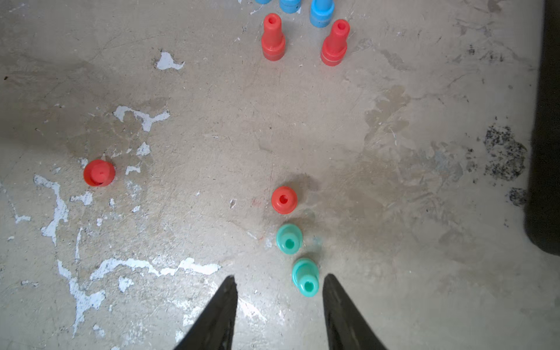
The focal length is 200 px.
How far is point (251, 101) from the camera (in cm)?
22.0
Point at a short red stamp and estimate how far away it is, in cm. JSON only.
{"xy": [283, 199], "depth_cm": 17.8}
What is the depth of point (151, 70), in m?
0.22
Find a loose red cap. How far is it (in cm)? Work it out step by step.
Position in the image: (99, 173)
Edges: (99, 159), (99, 186)
Apparent size = 186 - 159 = 27 px
Actual size ≈ 2.6 cm
Depth = focal length * actual size / apparent size = 200 * 2.6 / 27 = 19.3 cm
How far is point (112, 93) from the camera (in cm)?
22.1
